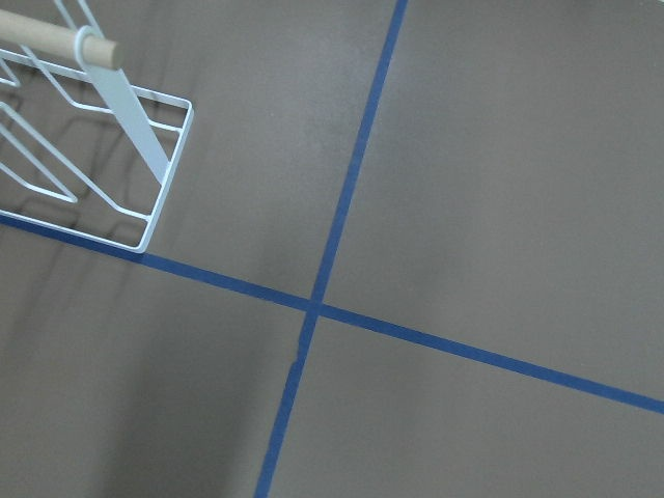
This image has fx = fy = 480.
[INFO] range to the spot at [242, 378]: 36.4 cm
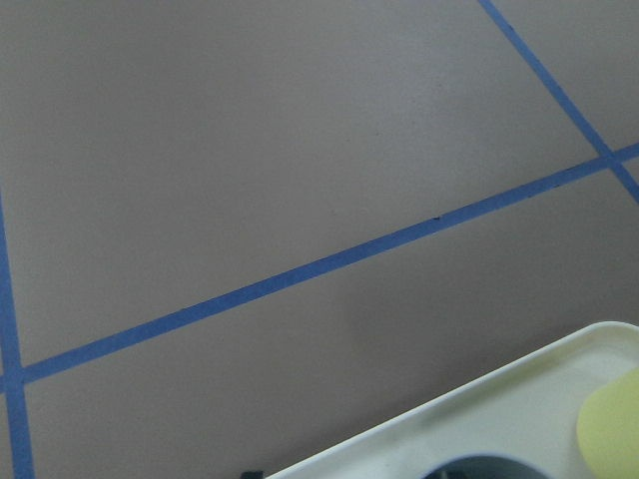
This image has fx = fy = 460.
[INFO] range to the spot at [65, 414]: 24.9 cm
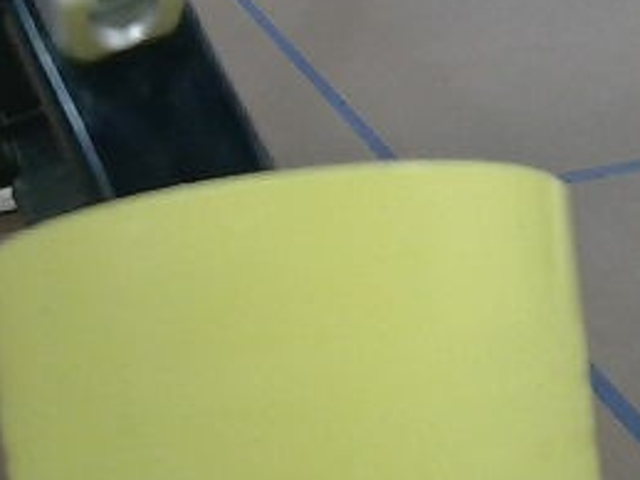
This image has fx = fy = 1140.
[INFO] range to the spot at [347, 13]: 86.4 cm
